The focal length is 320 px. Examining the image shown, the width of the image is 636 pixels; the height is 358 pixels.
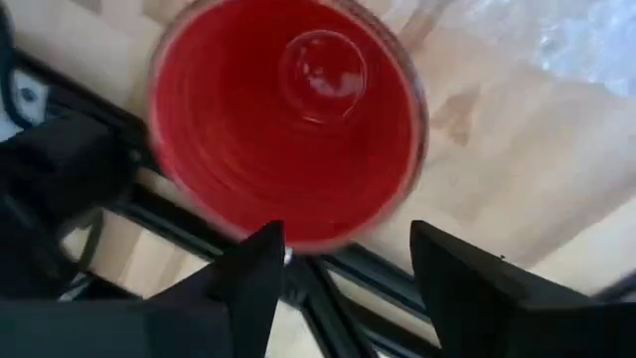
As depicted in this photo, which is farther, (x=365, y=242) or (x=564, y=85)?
(x=365, y=242)

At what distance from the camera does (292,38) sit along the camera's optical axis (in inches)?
6.88

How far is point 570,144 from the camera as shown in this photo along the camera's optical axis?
0.18 m

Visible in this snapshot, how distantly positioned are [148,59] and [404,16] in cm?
15.4

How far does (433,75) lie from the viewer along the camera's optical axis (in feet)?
0.58

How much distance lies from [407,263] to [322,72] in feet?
0.51

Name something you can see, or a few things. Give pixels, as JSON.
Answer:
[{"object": "round red mug", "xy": [289, 120]}]

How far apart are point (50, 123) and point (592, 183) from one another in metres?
0.33

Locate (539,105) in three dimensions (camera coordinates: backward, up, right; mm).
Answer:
(-177, 42, 121)

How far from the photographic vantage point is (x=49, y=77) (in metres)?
0.21

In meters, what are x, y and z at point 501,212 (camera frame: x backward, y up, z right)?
(-0.213, -0.020, 0.120)

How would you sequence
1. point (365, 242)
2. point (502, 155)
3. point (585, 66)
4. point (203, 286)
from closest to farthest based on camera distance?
point (203, 286) → point (585, 66) → point (502, 155) → point (365, 242)

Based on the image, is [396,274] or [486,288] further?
[396,274]

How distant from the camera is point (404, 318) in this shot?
26.0 cm

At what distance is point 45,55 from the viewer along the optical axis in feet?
0.67

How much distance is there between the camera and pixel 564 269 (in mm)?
228

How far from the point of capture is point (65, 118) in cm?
19.9

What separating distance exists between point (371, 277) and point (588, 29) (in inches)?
7.66
